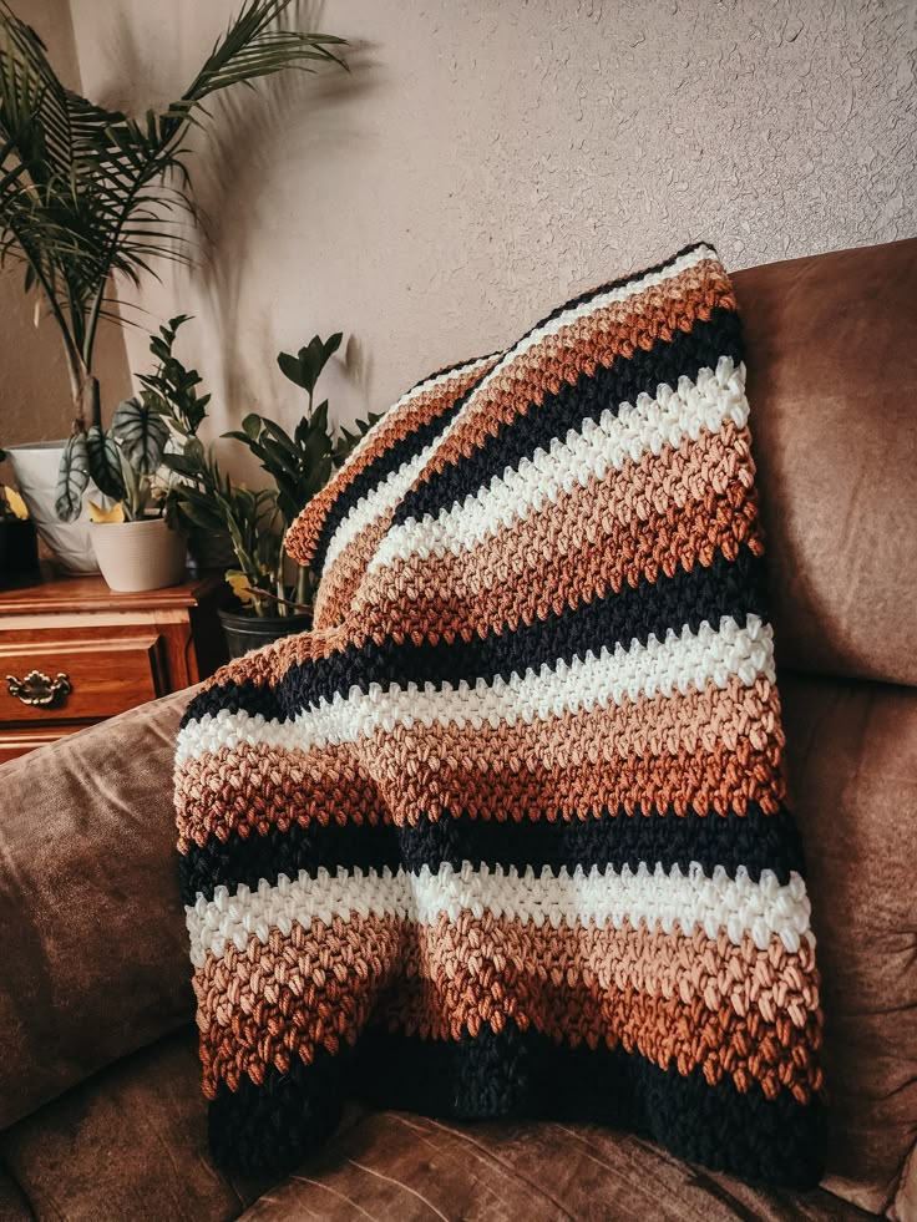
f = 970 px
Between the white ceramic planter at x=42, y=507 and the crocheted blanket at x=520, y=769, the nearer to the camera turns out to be the crocheted blanket.
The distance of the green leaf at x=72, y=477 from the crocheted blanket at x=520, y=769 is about 3.2 ft.
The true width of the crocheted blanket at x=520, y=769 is 2.5 ft.
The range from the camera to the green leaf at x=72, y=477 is 5.1 ft.
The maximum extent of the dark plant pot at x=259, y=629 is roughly 0.4 ft.
